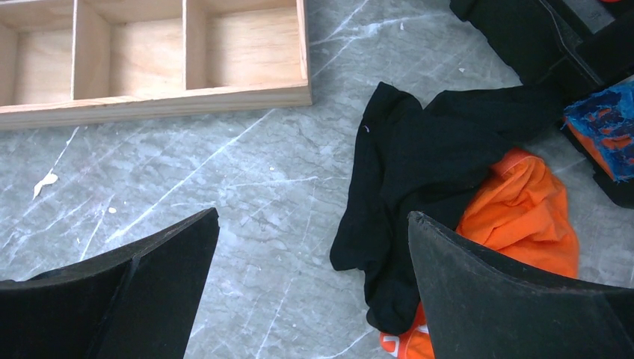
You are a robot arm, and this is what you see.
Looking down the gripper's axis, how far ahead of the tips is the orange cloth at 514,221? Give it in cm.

6.2

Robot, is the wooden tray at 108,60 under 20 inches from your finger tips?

yes

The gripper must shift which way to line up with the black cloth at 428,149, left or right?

right

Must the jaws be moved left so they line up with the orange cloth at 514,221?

no

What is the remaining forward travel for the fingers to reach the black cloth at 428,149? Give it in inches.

3.8

